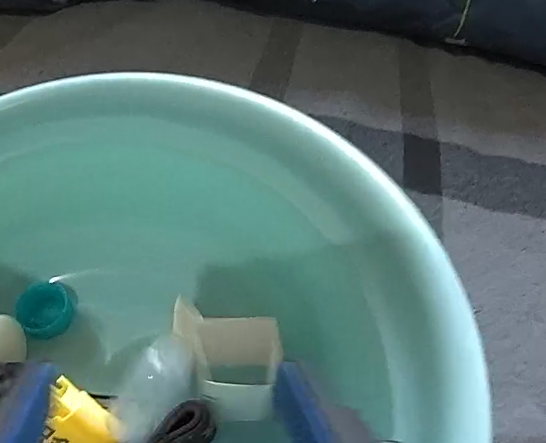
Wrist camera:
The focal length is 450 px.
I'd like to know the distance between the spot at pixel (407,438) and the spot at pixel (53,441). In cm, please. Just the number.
13.1

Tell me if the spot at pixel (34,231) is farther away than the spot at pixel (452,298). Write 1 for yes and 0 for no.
1

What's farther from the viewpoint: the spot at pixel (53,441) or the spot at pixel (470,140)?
spot at pixel (470,140)

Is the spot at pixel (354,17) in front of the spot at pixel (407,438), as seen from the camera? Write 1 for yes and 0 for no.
0

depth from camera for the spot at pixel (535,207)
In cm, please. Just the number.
26.9

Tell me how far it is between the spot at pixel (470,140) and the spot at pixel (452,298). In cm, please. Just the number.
22.7

